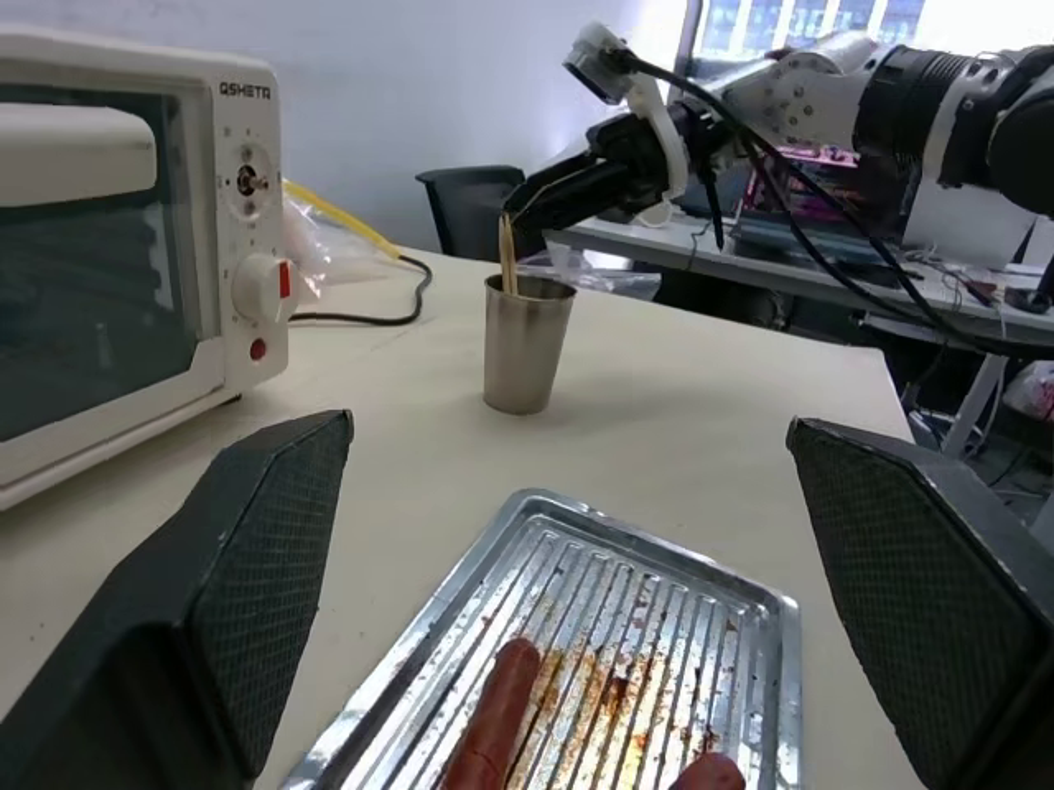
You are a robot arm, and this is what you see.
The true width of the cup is 4.9 cm.
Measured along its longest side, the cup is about 9.5 cm.
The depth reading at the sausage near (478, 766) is 19.7 cm.
